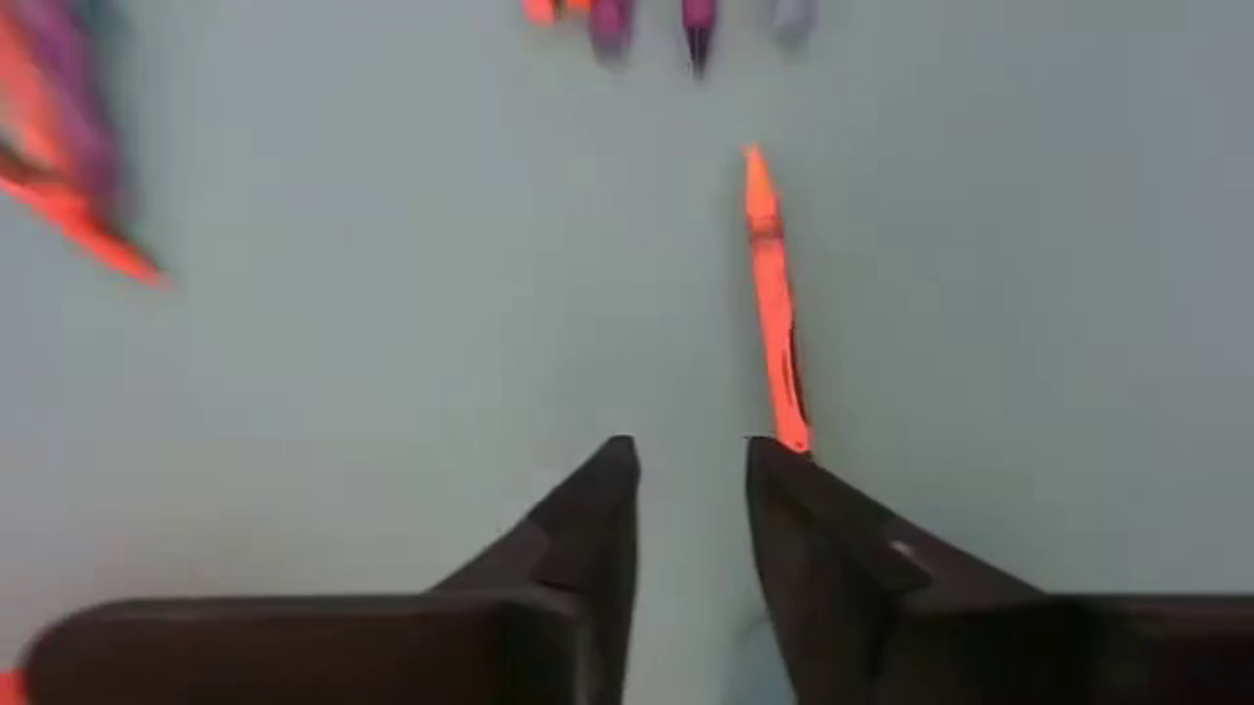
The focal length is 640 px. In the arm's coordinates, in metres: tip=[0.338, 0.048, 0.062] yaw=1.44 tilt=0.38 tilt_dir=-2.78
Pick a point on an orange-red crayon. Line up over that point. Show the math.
Orange-red crayon: pixel (772, 304)
Where the gripper would land: (714, 425)
Gap right in the image ≈ 0.016 m
Gap up in the image ≈ 0.032 m
Image right, in the arm's axes = (cos(yaw), sin(yaw)) = (cos(1.44), sin(1.44)) = (0.130, 0.991)
Image up, in the arm's axes = (-sin(yaw), cos(yaw)) = (-0.991, 0.130)
Move = gap right * image right + gap up * image up = 0.016 * (0.130, 0.991) + 0.032 * (-0.991, 0.130) = (-0.030, 0.020) m
Goal = tip + move = (0.338, 0.048) + (-0.030, 0.020) = (0.308, 0.068) m
Length of the move = sqrt((-0.030)^2 + 0.020^2) = 0.036 m
Lined up before moving (within 0.02 m)? 0.036 >= 0.02, so no
